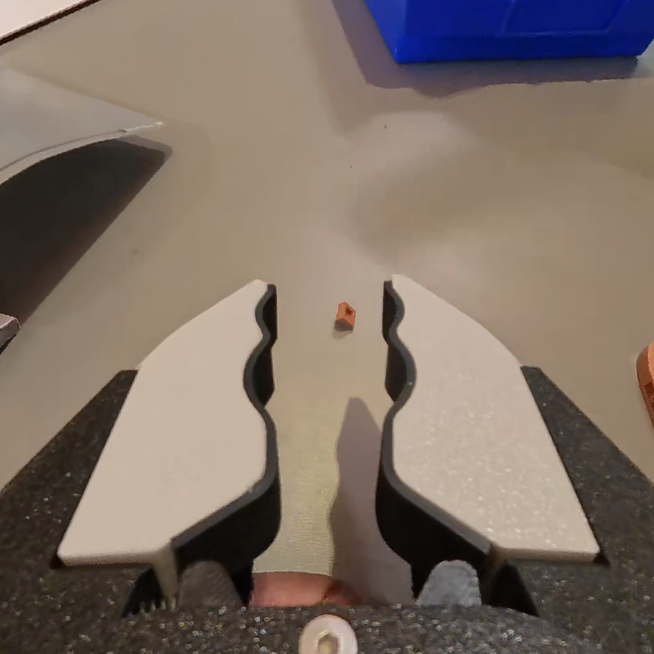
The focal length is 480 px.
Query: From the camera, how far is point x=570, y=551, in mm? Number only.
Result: 62
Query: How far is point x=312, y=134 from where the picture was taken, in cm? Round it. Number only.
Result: 26
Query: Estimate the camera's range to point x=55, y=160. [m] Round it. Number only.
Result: 0.24
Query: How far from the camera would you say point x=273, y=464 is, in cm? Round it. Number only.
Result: 8
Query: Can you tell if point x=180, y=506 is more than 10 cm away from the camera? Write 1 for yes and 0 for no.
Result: 0
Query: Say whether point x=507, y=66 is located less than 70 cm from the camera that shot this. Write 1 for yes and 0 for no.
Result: 1
